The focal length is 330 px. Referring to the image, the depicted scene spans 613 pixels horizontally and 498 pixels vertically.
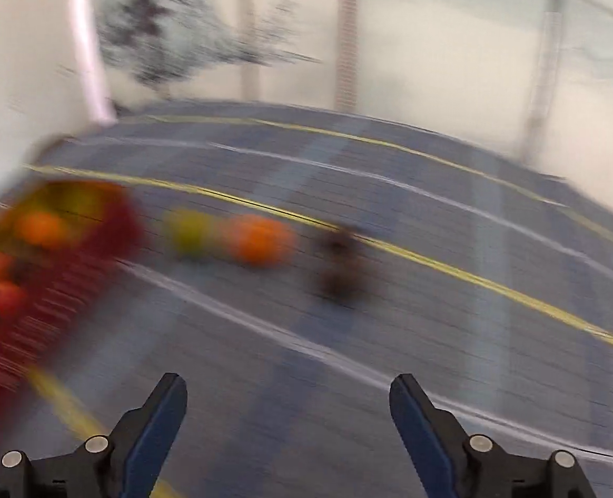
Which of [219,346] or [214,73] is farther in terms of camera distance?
[214,73]

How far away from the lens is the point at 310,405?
0.147 metres

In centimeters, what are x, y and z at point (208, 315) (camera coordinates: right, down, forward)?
(-6.0, 4.0, 19.0)

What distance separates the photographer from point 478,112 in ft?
2.204

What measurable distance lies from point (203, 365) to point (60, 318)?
0.109 meters

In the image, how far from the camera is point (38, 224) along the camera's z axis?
0.227m

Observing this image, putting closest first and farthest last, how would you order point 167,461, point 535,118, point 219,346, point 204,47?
point 167,461 → point 219,346 → point 535,118 → point 204,47

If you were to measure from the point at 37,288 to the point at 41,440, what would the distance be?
0.092 m

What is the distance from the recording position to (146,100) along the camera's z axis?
1.349 metres

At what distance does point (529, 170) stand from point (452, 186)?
0.205m

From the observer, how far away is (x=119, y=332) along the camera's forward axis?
17.7 centimetres

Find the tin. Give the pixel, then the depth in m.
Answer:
[26, 314], 0.139 m

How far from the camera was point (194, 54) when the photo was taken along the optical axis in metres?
1.107

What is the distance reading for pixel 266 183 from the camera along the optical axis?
1.041 feet

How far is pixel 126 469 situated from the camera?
54 mm

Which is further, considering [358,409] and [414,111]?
[414,111]

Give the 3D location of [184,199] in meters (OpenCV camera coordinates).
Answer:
(-0.117, -0.050, 0.297)

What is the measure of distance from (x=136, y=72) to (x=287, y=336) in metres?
1.636

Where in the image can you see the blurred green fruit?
[189,232]
